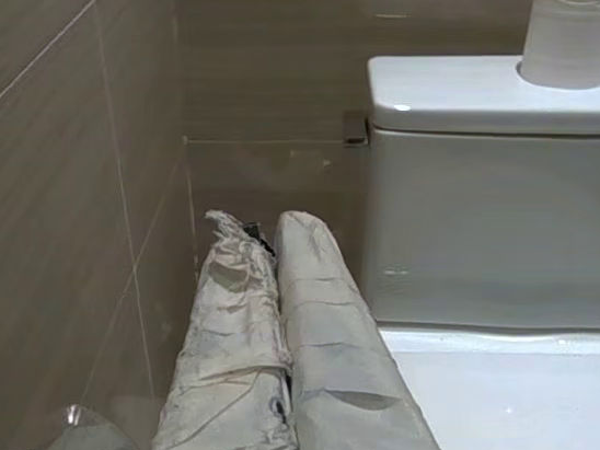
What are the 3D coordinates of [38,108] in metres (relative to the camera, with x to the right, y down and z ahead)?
(-0.200, -0.089, 0.533)

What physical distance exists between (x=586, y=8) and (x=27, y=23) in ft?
1.921

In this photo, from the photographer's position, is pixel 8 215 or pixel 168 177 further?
pixel 168 177

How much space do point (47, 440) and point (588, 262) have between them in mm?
666

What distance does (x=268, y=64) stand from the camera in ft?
3.463

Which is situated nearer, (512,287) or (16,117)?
(16,117)

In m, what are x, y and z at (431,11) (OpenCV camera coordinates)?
(0.172, -0.284, 1.017)

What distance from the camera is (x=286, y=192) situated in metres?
1.169

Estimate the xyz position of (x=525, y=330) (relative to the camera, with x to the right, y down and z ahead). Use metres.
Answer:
(0.289, 0.139, 0.970)

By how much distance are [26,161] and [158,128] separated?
0.437 m

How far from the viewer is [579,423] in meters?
0.804

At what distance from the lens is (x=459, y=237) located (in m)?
0.891

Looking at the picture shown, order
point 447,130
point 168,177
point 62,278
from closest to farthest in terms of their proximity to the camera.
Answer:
point 62,278 → point 447,130 → point 168,177

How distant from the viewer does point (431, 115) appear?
806 millimetres

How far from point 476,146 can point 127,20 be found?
1.326 feet

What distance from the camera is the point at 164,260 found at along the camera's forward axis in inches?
39.66

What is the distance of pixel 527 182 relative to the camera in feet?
2.782

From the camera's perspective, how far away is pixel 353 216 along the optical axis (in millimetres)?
1188

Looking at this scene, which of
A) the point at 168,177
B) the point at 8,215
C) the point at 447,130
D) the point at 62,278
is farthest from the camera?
the point at 168,177

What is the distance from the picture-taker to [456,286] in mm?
936

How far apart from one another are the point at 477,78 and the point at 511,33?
0.194 metres

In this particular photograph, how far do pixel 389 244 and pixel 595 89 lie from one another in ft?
0.918

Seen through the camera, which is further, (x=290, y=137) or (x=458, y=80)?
(x=290, y=137)
